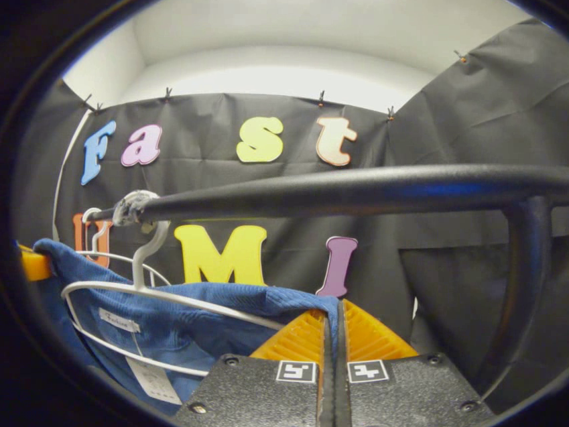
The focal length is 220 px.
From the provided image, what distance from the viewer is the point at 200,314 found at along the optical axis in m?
0.141

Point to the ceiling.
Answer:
[304, 31]

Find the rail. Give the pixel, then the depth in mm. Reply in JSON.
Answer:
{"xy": [371, 189], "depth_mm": 57}

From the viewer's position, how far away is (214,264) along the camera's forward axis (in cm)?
68.5

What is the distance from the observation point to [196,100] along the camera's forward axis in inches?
30.27

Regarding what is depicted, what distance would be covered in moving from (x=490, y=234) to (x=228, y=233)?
79.5 centimetres

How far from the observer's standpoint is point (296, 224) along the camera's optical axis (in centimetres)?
73.8

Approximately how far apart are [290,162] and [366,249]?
467 mm

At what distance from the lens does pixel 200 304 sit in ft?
0.447

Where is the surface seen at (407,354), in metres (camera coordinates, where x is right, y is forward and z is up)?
(0.047, 0.060, -0.069)

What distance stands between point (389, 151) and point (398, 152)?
0.207ft

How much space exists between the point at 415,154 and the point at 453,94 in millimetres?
322

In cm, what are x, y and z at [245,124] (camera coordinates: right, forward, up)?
(-17.7, 80.8, 41.1)

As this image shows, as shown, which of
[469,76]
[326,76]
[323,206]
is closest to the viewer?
[323,206]

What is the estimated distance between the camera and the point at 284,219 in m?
0.733

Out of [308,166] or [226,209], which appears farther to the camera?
[308,166]

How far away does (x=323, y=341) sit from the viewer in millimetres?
85

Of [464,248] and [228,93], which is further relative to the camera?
[228,93]

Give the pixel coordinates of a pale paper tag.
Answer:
(155, 382)

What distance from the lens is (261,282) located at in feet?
2.260
